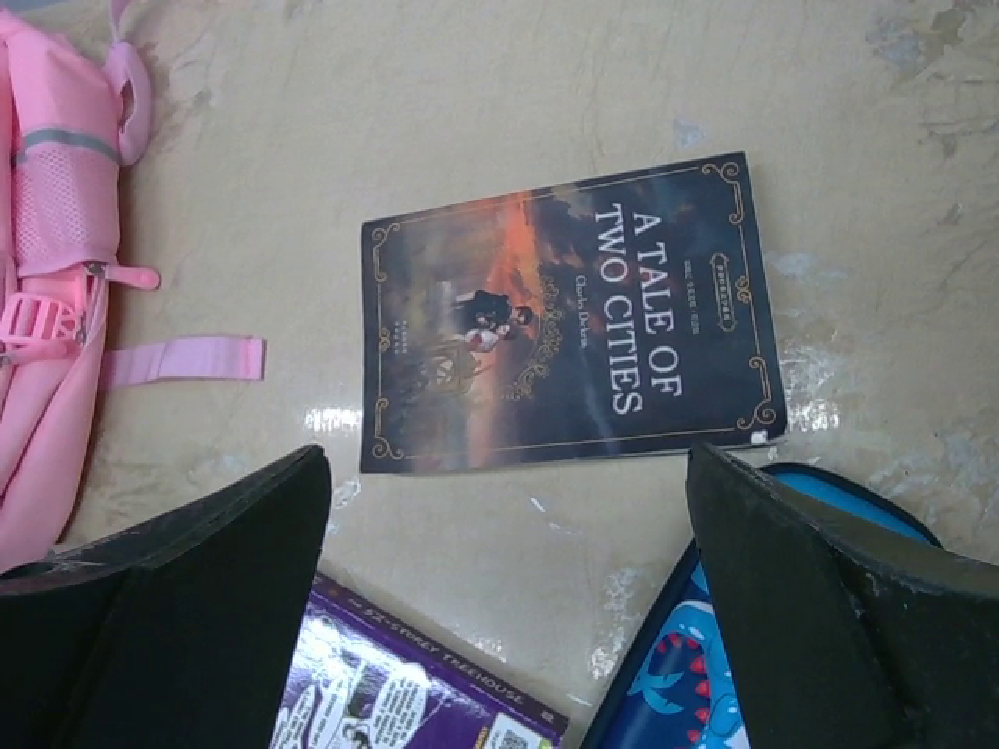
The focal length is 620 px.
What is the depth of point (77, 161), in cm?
38.4
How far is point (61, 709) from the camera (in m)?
0.063
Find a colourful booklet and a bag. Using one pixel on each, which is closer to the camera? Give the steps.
Colourful booklet: pixel (587, 319), depth: about 30.8 cm
Bag: pixel (74, 117), depth: about 39.1 cm
Comparison: 30.8 < 39.1
Closer: colourful booklet
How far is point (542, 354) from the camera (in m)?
0.310
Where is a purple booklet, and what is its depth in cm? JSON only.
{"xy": [372, 685], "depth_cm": 31.2}
